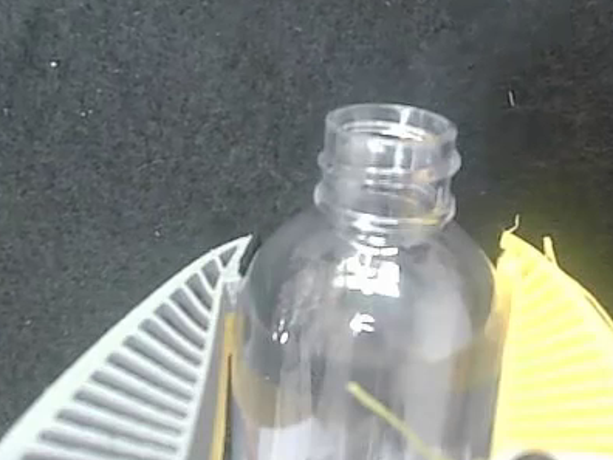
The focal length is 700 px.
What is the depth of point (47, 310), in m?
0.173
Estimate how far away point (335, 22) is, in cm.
14.5
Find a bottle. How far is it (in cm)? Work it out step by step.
Location: (370, 324)
Endpoints: (236, 322), (502, 322)
Size in the image = 502 - 236 = 266 px
Actual size ~ 4.1 cm
Distance = focal length * actual size / size in the image = 700 * 4.1 / 266 = 10.8 cm
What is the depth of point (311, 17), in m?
0.146
